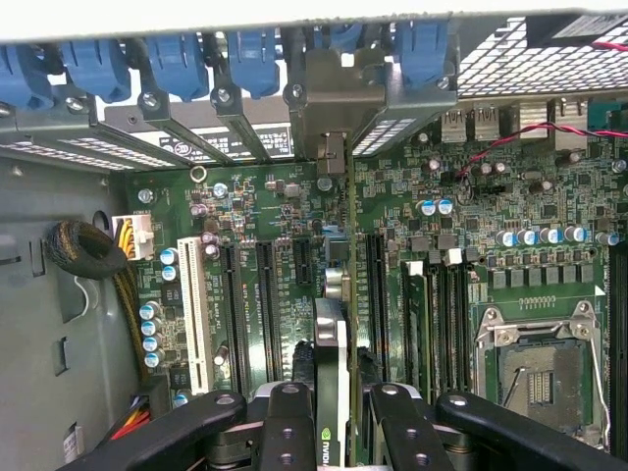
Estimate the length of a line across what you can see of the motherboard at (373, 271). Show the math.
Physical size: about 26.5 cm
Edge pixels: (155, 253), (607, 292)
Size in the image = sqrt((607 - 155)^2 + (292 - 253)^2) = 454 px
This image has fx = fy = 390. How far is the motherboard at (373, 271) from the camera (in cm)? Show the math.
Distance from the camera = focal length * physical size / size in the image = 390 * 26.5 / 454 = 22.8 cm
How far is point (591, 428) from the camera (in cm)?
23.1
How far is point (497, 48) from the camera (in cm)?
12.2
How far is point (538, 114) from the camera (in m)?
0.190
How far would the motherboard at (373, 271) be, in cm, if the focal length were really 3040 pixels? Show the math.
Distance from the camera = focal length * physical size / size in the image = 3040 * 26.5 / 454 = 177.4 cm
